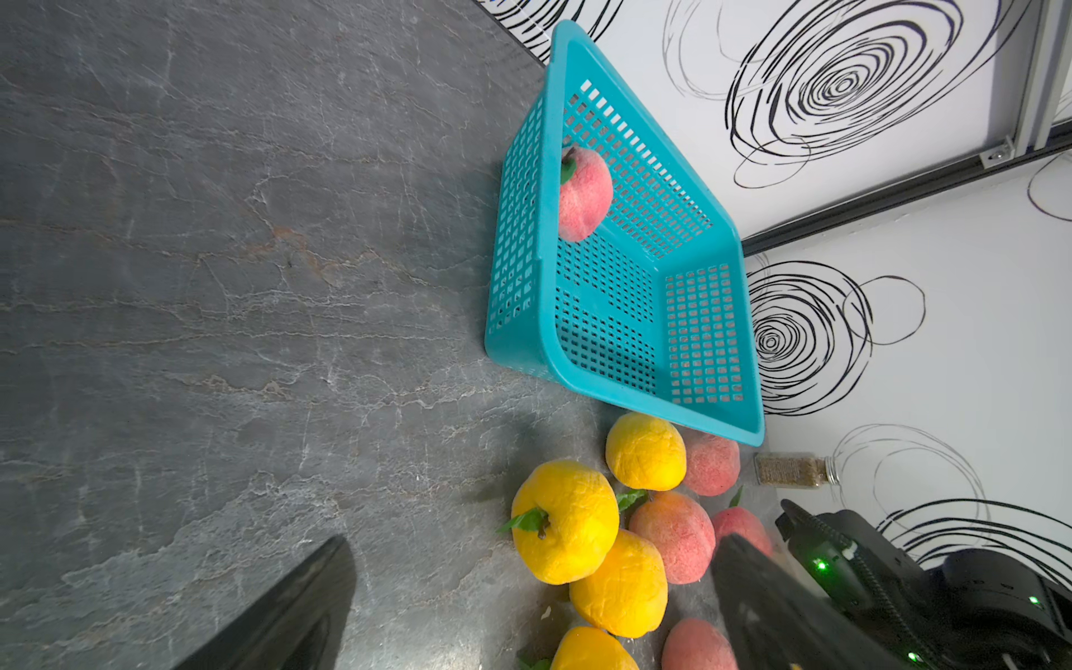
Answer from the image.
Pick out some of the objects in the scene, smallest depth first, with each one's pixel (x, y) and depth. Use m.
1. yellow fruit: [579, 503], 0.244 m
2. yellow fruit: [626, 597], 0.273 m
3. pink peach: [586, 197], 0.328 m
4. yellow fruit: [644, 451], 0.338 m
5. pink peach: [682, 531], 0.342 m
6. pink peach: [713, 464], 0.429 m
7. turquoise plastic basket: [649, 314], 0.495 m
8. small glass jar: [800, 470], 0.618 m

